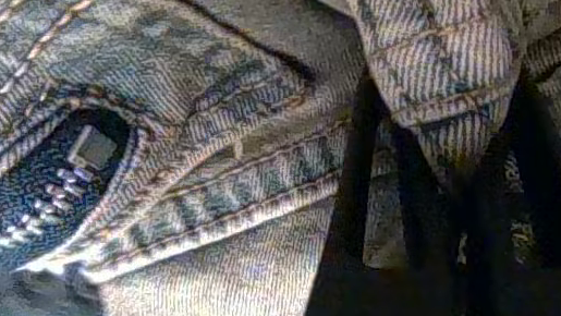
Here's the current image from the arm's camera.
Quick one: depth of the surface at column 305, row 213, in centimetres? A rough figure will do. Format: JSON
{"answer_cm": 14}
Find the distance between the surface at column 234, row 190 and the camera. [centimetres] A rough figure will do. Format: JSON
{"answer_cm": 15}
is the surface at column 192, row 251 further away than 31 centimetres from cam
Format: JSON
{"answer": false}
